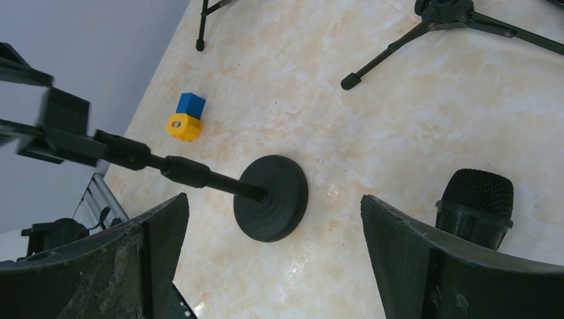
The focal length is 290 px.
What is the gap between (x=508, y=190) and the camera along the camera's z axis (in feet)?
0.663

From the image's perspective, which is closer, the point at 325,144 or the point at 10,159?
the point at 325,144

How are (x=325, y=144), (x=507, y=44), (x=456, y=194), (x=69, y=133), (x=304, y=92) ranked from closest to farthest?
(x=69, y=133) → (x=456, y=194) → (x=507, y=44) → (x=325, y=144) → (x=304, y=92)

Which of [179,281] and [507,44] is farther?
[179,281]

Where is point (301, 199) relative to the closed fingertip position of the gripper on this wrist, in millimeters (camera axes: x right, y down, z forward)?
(26, 24, 185)

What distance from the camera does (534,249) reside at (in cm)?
21.1

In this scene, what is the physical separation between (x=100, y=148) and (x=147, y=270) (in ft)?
0.414

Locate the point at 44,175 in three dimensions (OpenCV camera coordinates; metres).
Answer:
(-0.546, 0.031, 0.652)

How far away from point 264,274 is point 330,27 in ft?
1.098

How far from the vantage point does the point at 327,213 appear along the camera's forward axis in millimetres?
318

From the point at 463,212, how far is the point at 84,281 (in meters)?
0.225

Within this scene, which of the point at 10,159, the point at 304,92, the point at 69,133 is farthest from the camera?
the point at 10,159

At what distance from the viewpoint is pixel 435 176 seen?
26.4cm

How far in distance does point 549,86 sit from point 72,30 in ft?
2.537

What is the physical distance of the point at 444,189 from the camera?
0.257 metres

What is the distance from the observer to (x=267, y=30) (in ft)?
1.548

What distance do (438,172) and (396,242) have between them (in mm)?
190

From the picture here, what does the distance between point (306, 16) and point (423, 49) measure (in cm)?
19.3

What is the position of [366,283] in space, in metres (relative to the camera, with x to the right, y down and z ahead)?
(0.081, 0.117, 0.273)

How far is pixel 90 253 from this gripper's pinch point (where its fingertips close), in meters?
0.088

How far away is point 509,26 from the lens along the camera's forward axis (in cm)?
24.3

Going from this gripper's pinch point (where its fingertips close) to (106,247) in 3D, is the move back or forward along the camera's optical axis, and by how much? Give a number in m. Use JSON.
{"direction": "back", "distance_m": 0.069}

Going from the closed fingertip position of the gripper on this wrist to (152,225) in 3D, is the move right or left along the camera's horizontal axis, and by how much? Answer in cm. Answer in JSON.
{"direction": "left", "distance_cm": 4.4}

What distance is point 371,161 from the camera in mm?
305

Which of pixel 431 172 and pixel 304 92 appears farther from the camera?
pixel 304 92

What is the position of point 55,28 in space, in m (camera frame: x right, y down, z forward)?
(-0.456, -0.266, 0.571)

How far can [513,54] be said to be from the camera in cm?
25.4
